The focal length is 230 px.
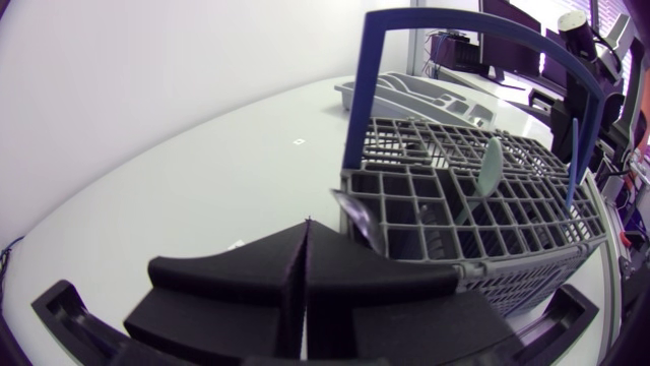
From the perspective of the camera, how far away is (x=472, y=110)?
0.467 metres

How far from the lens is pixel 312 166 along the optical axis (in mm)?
348

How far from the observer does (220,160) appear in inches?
14.64

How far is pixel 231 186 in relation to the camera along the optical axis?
0.312 meters

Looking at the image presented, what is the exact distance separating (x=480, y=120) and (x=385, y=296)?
633 millimetres

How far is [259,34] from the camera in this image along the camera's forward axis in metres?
0.546

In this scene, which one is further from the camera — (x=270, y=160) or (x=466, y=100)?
(x=466, y=100)

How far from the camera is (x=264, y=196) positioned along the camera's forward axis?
0.964 feet

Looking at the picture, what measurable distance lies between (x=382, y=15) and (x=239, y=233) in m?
0.244

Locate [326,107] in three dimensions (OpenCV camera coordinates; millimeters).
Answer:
(27, -144, 553)

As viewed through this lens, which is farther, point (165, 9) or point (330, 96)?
point (330, 96)

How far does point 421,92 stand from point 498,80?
959mm

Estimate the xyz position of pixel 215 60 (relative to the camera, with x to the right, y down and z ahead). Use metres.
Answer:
(-0.245, -0.259, 0.486)

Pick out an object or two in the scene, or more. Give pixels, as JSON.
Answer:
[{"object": "thin blue stick", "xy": [573, 162]}, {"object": "blue hoop handle", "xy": [362, 92]}]

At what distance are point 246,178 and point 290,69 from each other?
0.483m

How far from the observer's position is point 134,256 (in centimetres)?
20.1

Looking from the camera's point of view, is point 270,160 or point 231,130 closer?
point 270,160

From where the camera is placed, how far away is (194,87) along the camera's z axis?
18.63 inches
